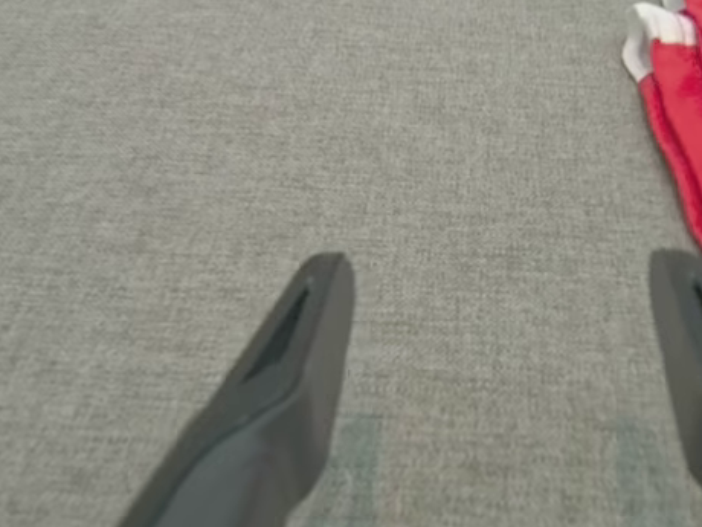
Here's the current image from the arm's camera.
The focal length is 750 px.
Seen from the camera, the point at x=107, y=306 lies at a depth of 15 centimetres.
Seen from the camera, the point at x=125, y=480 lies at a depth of 13 centimetres.
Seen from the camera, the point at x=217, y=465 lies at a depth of 8 centimetres.
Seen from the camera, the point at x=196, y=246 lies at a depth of 16 centimetres.
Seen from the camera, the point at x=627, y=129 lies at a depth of 17 centimetres.
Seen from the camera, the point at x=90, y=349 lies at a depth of 15 centimetres.
